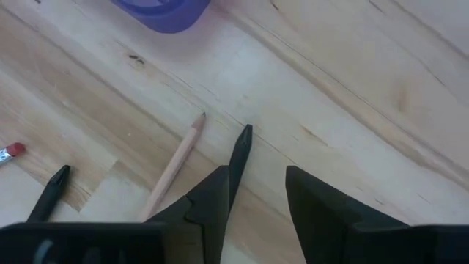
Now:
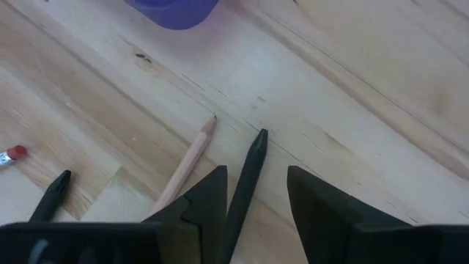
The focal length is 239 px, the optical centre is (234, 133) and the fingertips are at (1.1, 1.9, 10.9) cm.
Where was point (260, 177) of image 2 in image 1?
[245, 167]
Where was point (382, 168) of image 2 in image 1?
[353, 158]
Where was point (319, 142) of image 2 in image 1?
[297, 135]
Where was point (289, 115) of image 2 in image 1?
[271, 111]
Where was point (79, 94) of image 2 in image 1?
[75, 94]
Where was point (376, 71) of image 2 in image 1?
[347, 72]
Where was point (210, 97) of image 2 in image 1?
[199, 96]
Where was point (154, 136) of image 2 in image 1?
[148, 131]
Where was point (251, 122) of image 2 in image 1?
[237, 118]
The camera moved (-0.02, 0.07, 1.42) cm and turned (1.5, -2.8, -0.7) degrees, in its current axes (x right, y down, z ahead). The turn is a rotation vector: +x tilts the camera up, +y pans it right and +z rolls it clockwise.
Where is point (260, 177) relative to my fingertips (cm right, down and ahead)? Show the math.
Match in image 1: (245, 167)
Lens distortion: small
Without the rotation = (245, 167) rotated by (-1.5, 2.8, 0.7) degrees = (256, 174)
Shift in x = 256 − 260 = -4 px, too small to triangulate
Depth ≈ 13.7 cm
Right of the camera = (x − centre x) × depth ÷ focal length = (260 − 234) × 13.7 ÷ 239 = 1.5 cm
Down from the camera = (y − centre y) × depth ÷ focal length = (177 − 133) × 13.7 ÷ 239 = 2.5 cm
From the fingertips = (right, down, depth) − fingertips = (1.5, 2.5, 13.7) − (1.1, 1.9, 10.9) = (0.4, 0.6, 2.8) cm
Between the fingers? no
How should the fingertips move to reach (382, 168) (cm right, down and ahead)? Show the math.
Match in image 1: (353, 158)
Lens distortion: small
Without the rotation = (353, 158) rotated by (-1.5, 2.8, 0.7) degrees = (368, 167)
Shift in x = 368 − 382 = -14 px
Pixels from centre = 368 − 234 = 134 px
Depth = (focal length × move right − pixels from centre × move ahead) ÷ shift = (239 × (-0.02) − 134 × 1.42) ÷ (-14) = (-4.78 − 190.28) ÷ (-14) = -195.06 ÷ (-14) = 13.9 cm
Right of the camera = (x − centre x) × depth ÷ focal length = (382 − 234) × 13.9 ÷ 239 = 8.6 cm
Down from the camera = (y − centre y) × depth ÷ focal length = (168 − 133) × 13.9 ÷ 239 = 2.0 cm
From the fingertips = (right, down, depth) − fingertips = (8.6, 2.0, 13.9) − (1.1, 1.9, 10.9) = (7.5, 0.1, 3.0) cm
Between the fingers? no
